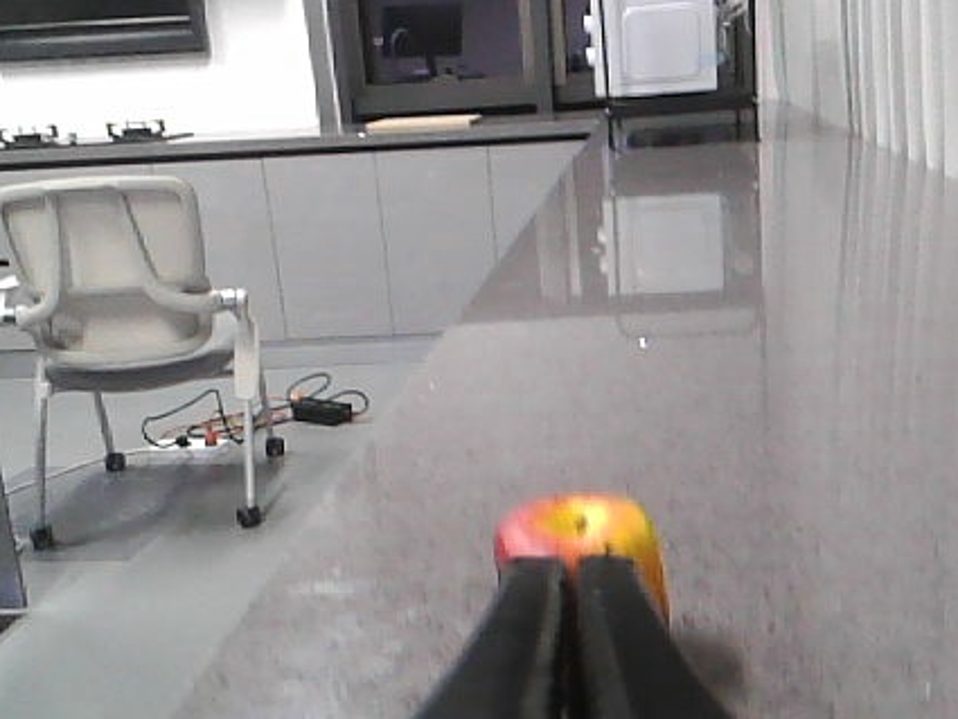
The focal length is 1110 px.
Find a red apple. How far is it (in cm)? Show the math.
Location: (569, 528)
Endpoints: (508, 514), (660, 563)
Span in the image = √((660 − 508)² + (563 − 514)²) = 160 px
Actual span ≈ 6.5 cm
Distance = focal length × actual span ÷ span in the image = 1110 × 6.5 ÷ 160 = 45.1 cm
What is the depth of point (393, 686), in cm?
44.6
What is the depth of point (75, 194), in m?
2.561
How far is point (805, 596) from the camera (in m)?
0.500
